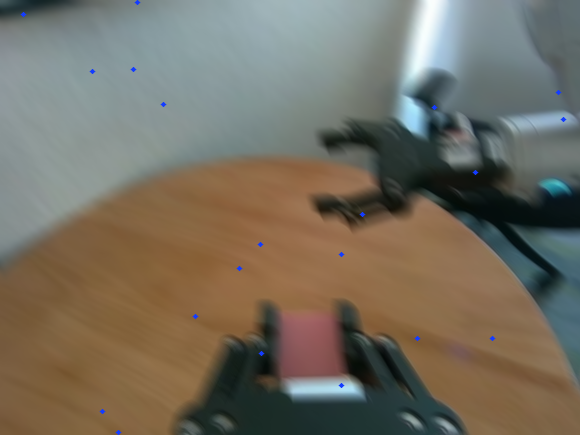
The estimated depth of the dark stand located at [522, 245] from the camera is 129.9 cm.
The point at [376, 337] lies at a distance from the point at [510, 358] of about 11.6 cm.
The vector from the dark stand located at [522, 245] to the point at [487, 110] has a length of 50.9 cm.
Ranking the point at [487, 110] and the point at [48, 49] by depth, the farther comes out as the point at [487, 110].
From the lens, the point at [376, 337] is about 33.2 cm away.
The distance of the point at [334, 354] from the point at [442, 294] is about 24.5 cm.
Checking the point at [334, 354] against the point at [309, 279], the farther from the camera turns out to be the point at [309, 279].
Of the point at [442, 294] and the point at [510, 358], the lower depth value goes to the point at [510, 358].
